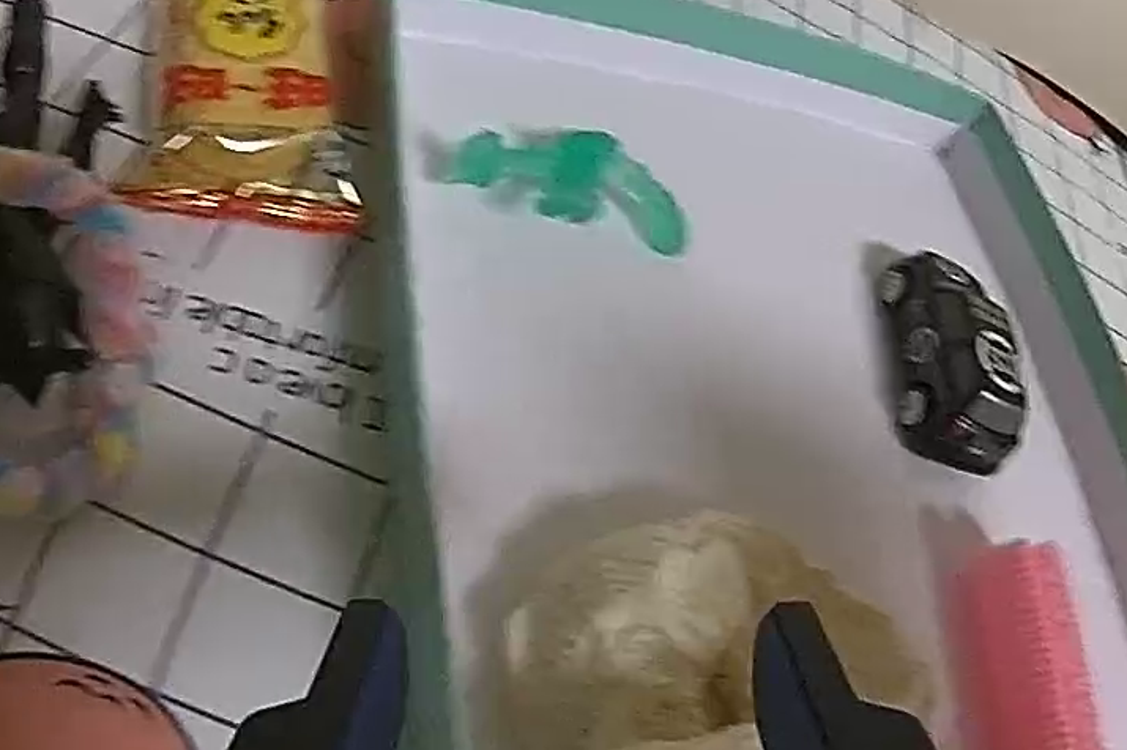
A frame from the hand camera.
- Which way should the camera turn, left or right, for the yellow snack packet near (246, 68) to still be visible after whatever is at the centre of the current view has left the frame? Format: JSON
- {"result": "left"}
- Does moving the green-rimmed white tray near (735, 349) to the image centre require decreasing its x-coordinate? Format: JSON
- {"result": "yes"}
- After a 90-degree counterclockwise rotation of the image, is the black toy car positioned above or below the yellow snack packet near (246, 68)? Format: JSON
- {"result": "above"}
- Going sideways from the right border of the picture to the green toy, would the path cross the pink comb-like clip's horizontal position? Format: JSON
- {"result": "yes"}
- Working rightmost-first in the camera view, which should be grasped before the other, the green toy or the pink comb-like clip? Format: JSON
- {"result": "the pink comb-like clip"}
